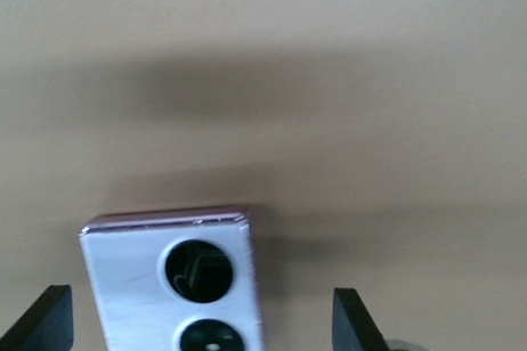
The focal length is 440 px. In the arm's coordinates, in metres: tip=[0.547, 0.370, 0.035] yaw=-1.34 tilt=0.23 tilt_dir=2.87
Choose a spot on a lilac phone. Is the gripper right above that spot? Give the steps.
Lilac phone: at (175, 294)
Where the gripper would land: (213, 262)
Error right in the picture ≈ -0.017 m
Error up in the picture ≈ -0.017 m
Picture right, in the arm's axes = (cos(yaw), sin(yaw)) = (cos(-1.34), sin(-1.34)) = (0.229, -0.973)
Picture up, in the arm's axes = (-sin(yaw), cos(yaw)) = (0.973, 0.229)
Move = error right * picture right + error up * picture up = -0.017 * (0.229, -0.973) + (-0.017) * (0.973, 0.229) = (-0.020, 0.013) m
Target = tip + move = (0.547, 0.370) + (-0.020, 0.013) = (0.527, 0.383) m
Distance to move = sqrt((-0.020)^2 + 0.013^2) = 0.024 m
Lined up (within 0.02 m)? 0.024 >= 0.02, so no
